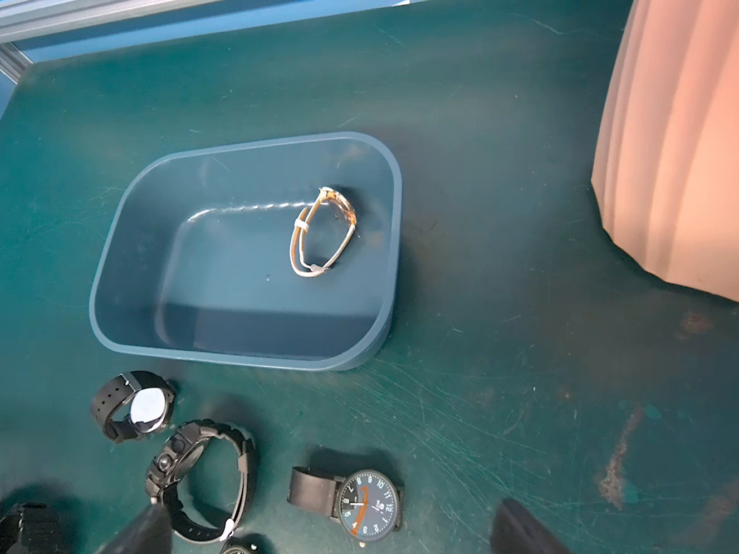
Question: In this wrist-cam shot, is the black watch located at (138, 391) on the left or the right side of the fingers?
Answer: left

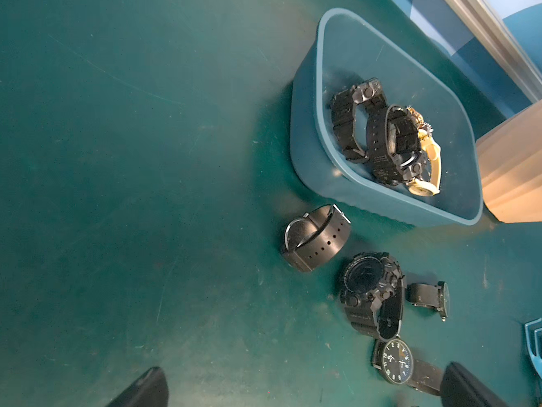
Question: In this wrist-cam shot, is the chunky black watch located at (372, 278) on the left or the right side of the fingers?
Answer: right

